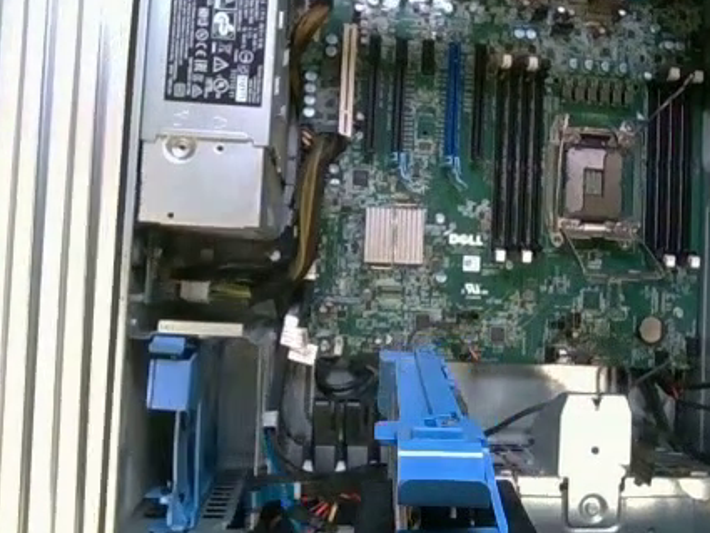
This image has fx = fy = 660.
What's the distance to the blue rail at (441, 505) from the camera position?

~105 millimetres

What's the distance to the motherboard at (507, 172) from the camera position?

~503 millimetres

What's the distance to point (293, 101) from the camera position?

~462 millimetres

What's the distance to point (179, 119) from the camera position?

~345 millimetres

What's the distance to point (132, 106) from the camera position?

~342 millimetres

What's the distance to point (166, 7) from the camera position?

~345 millimetres

